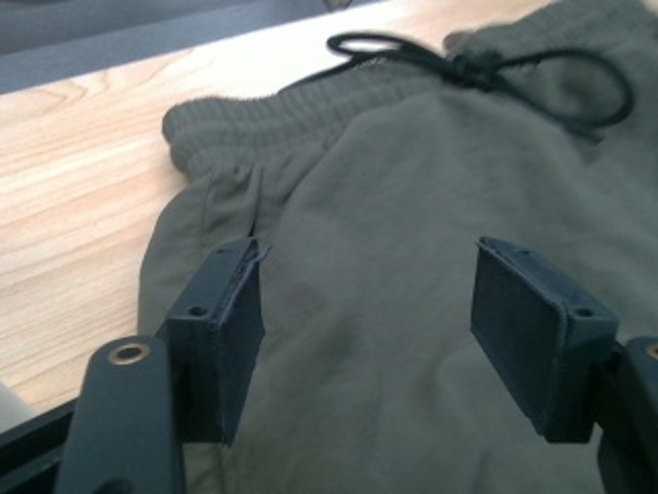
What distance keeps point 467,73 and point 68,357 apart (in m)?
0.24

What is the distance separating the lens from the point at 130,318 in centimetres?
18.1

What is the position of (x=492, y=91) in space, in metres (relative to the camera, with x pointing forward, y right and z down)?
(0.250, 0.091, -0.087)

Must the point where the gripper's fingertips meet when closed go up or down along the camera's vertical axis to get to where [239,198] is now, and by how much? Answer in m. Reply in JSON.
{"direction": "up", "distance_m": 0.028}

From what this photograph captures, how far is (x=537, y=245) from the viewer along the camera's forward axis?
201mm

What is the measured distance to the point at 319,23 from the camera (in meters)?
0.32

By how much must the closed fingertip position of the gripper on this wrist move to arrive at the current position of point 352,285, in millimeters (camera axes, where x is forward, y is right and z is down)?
(49, 1, 6)

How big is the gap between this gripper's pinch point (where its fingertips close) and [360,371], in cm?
4.1

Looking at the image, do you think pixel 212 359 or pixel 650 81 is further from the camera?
pixel 650 81

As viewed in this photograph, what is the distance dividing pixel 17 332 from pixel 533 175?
23.5 cm

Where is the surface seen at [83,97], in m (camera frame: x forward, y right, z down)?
(0.259, -0.145, -0.088)

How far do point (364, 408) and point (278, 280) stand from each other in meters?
0.05

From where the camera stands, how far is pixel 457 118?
0.754 feet

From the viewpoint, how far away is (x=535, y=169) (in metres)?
0.21

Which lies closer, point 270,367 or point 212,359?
point 212,359

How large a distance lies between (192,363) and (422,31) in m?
0.32

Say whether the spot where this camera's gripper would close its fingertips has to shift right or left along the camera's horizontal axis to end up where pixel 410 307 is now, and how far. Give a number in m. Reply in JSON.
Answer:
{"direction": "right", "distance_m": 0.025}

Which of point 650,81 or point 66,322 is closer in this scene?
point 66,322

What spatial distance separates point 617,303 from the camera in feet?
0.61

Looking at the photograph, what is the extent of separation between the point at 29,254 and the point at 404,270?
0.17m

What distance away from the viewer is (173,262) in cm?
17.0

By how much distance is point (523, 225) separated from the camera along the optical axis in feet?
0.67

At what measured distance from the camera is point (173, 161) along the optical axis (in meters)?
0.21

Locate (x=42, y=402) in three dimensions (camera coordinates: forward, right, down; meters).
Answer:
(0.160, -0.105, 0.057)

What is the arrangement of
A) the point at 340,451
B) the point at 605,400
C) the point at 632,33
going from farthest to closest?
the point at 632,33, the point at 340,451, the point at 605,400

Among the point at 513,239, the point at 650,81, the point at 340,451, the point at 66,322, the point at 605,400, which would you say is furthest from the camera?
the point at 650,81

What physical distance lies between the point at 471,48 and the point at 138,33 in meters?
1.36
